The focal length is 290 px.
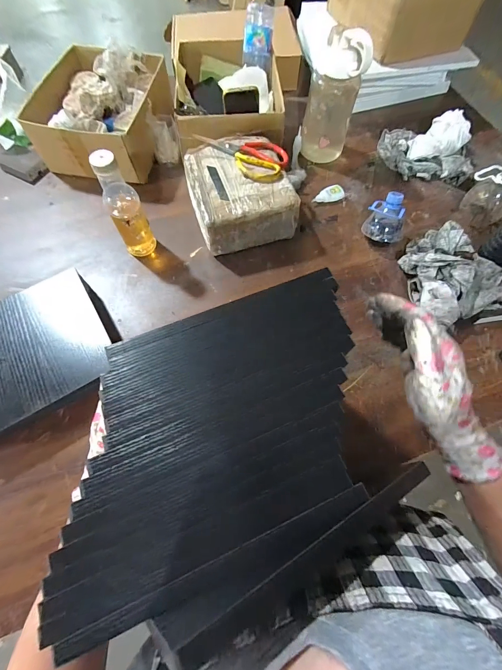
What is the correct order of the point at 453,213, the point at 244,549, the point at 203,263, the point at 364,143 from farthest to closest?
the point at 364,143
the point at 453,213
the point at 203,263
the point at 244,549

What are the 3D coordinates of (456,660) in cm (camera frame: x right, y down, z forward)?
(10.7, 16.9, 15.3)

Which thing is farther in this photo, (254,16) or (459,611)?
(254,16)

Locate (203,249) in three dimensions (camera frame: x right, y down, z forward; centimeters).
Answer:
(-10.5, -18.8, 64.9)

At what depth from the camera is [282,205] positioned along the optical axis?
57.8cm

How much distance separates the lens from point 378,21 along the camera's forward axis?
0.68 meters

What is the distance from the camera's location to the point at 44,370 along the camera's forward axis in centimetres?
48.0

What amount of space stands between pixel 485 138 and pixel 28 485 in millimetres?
1335

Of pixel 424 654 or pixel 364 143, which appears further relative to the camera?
pixel 364 143

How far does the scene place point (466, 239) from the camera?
2.175 ft

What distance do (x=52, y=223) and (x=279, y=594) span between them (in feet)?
2.60

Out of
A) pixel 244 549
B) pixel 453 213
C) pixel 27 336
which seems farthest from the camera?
pixel 453 213

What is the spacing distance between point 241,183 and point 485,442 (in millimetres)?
570

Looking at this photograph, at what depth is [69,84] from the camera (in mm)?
707

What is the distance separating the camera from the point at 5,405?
451 mm

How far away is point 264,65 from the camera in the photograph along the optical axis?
0.75 meters

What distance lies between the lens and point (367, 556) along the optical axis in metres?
0.22

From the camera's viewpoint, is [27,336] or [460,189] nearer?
[27,336]

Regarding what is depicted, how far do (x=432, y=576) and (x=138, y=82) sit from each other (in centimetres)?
100.0

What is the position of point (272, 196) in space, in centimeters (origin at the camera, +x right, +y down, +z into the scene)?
(4.2, -27.5, 58.5)

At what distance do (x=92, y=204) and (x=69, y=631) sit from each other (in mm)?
745

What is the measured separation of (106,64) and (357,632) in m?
0.99

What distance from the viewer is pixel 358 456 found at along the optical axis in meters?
0.50
